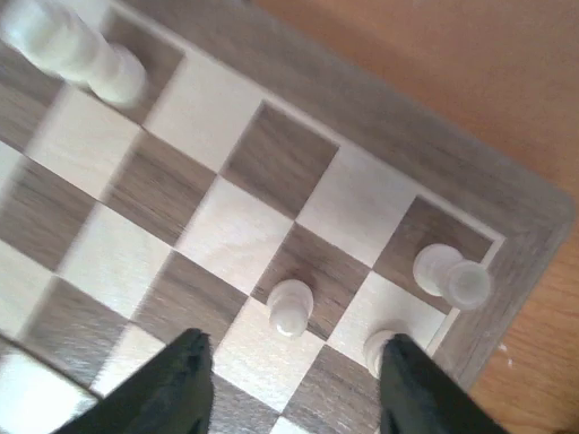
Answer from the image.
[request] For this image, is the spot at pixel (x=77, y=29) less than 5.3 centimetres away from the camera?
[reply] No.
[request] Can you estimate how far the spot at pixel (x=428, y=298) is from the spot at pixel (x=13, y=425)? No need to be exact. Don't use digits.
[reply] Fifteen centimetres.
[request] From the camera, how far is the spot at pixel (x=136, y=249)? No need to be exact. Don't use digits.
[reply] Fifteen centimetres.
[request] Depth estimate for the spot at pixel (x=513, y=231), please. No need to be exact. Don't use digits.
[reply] Fifteen centimetres.
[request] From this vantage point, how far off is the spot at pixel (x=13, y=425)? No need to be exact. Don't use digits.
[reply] Sixteen centimetres.
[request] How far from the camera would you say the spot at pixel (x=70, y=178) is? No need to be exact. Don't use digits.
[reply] Fifteen centimetres.
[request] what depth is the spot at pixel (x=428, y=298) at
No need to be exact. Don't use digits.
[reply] Fifteen centimetres.
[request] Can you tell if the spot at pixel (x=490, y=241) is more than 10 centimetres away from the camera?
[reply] Yes.
